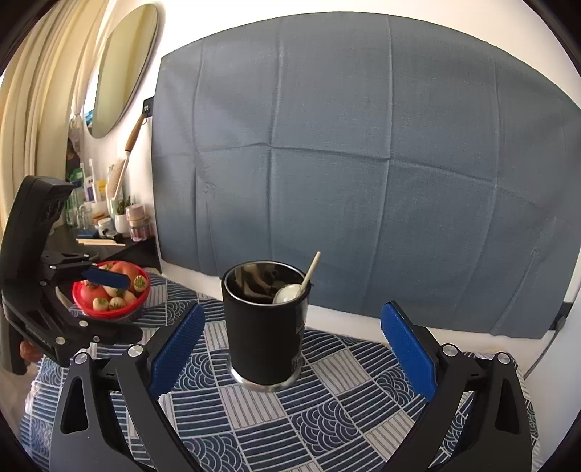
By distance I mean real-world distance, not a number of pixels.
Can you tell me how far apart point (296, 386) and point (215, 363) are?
0.130 m

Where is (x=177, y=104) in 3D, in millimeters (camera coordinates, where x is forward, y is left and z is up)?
(420, 276, 336)

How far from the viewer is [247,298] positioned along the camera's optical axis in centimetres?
30.3

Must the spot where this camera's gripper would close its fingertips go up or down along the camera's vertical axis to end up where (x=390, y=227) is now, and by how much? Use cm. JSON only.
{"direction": "up", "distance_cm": 6.0}

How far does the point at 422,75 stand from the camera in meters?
0.242

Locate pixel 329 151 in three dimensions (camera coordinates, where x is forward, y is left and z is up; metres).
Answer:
(0.345, -0.066, 0.150)

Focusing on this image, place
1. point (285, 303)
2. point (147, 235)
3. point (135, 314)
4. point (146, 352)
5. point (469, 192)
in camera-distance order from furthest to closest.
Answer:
point (147, 235) → point (135, 314) → point (469, 192) → point (285, 303) → point (146, 352)

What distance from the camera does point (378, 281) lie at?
387mm

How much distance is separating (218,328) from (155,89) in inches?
24.90

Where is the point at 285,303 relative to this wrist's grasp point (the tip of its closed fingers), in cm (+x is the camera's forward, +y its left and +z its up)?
(9.2, 0.6, -2.7)

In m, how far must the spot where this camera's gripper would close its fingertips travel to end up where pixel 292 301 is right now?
0.099

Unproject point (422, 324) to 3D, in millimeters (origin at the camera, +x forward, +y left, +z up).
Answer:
(382, -276, -171)

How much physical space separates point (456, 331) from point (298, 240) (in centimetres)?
40.5

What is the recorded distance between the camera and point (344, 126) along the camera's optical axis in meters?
0.324

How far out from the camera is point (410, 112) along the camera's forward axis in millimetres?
277

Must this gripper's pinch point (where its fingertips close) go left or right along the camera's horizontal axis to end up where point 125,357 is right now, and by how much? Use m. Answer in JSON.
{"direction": "left", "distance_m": 0.062}

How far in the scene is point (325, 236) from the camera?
39.7 centimetres

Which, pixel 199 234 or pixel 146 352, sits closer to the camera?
pixel 146 352

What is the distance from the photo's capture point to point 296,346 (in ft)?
0.860

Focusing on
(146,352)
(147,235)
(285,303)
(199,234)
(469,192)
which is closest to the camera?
(146,352)

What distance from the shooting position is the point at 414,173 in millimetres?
307

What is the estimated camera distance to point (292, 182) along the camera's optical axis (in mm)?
385

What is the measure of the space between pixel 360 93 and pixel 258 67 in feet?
0.668

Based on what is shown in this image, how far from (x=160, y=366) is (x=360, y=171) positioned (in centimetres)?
35.8

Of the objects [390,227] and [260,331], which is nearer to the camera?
[260,331]

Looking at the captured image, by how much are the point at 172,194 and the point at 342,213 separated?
1.381ft
